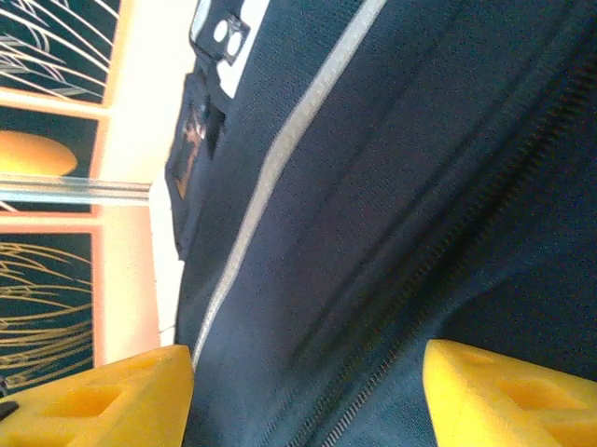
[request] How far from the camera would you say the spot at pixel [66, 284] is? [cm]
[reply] Roughly 72.3 cm.
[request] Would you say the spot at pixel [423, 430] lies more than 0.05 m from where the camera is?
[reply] yes
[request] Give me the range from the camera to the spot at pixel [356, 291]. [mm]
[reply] 100 mm from the camera.
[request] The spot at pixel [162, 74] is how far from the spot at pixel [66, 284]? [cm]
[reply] Approximately 46.7 cm.
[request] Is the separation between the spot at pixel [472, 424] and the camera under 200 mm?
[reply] yes
